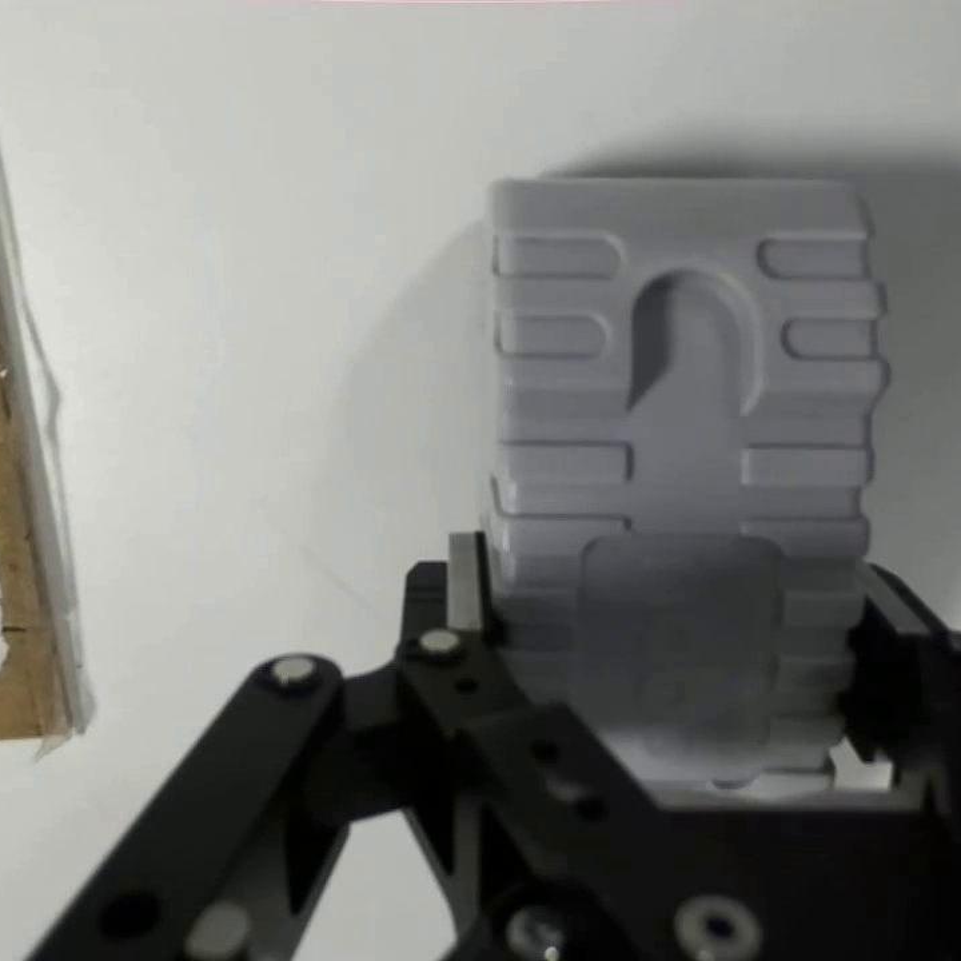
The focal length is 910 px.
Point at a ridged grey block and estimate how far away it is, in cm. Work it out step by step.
Pixel: (686, 295)
Opposite edges: (492, 484), (861, 488)
Apparent size = √((861 - 492)² + (488 - 484)²) = 369 px
Real size ≈ 5.5 cm
Depth = focal length × real size / apparent size = 910 × 5.5 / 369 = 13.6 cm
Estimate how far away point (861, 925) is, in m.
0.08
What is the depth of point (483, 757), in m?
0.09
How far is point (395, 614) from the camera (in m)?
0.19
